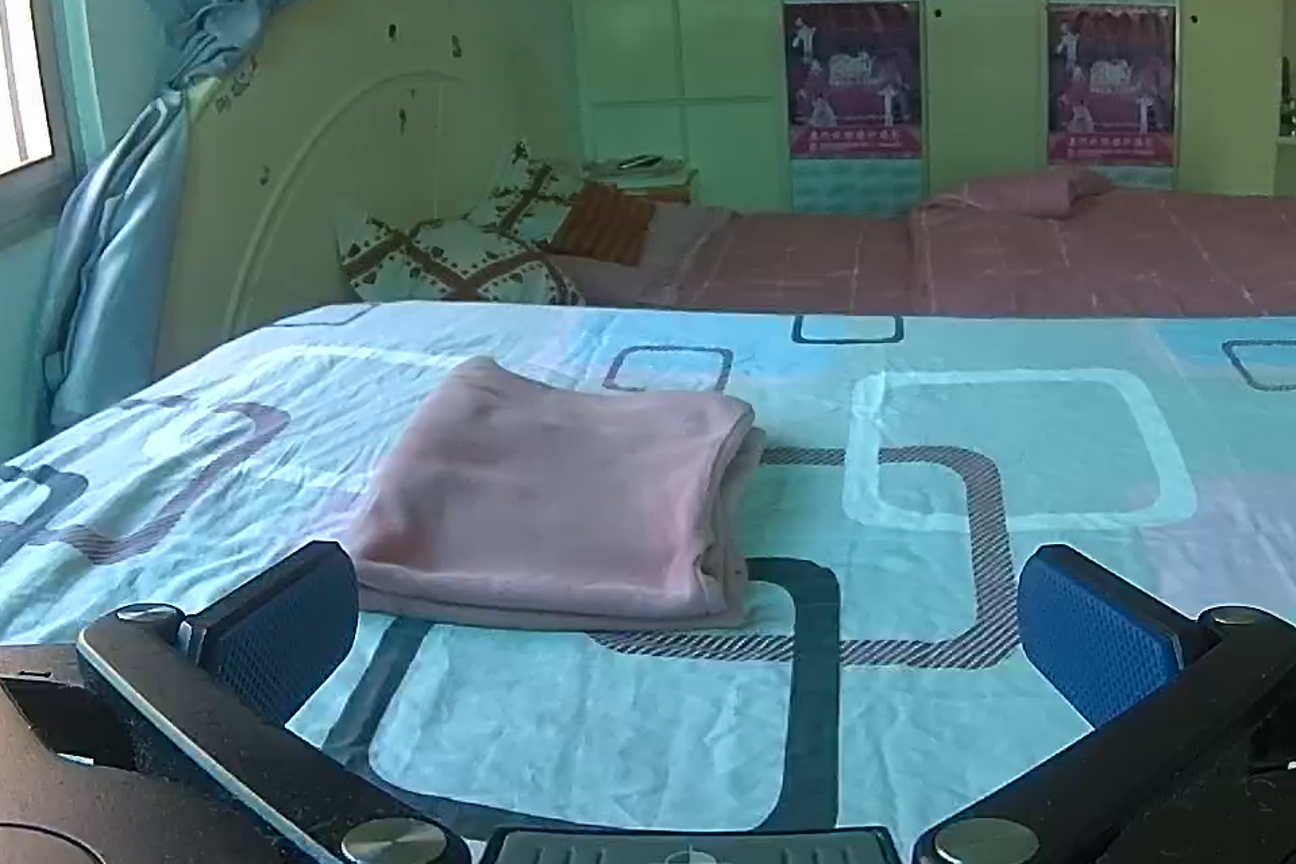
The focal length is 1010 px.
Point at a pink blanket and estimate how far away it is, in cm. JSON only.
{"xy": [524, 500], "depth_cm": 60.0}
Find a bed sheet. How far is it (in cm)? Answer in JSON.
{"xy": [1094, 421], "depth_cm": 75.0}
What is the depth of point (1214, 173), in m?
2.698
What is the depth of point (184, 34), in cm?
122.1
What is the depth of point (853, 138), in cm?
286.6
